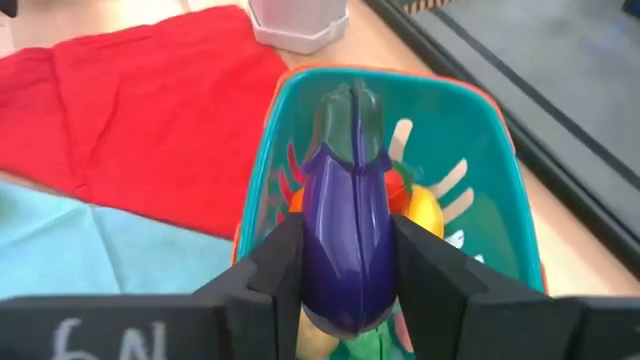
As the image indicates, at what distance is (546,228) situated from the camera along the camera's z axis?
0.29 meters

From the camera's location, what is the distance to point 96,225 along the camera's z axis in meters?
0.27

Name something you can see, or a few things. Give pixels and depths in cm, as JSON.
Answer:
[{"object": "toy eggplant", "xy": [348, 235], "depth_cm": 9.0}]

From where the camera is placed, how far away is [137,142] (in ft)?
1.02

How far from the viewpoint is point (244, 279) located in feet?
0.21

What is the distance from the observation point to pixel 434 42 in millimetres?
387

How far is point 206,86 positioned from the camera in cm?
35.2

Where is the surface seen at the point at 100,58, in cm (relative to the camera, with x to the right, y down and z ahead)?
(-24.9, -13.6, 36.3)

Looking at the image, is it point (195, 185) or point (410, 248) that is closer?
point (410, 248)

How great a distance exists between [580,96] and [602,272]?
72.89 inches

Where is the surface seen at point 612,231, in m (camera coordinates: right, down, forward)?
(0.255, 0.046, 0.279)

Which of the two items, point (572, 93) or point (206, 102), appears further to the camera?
point (572, 93)

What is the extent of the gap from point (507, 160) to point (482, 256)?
6.4cm

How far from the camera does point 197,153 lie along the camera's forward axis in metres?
0.31

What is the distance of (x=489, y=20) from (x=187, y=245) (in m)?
2.30

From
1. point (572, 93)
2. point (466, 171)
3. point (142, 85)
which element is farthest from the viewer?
point (572, 93)

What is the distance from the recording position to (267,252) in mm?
75

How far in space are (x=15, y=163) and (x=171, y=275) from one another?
7.31 inches
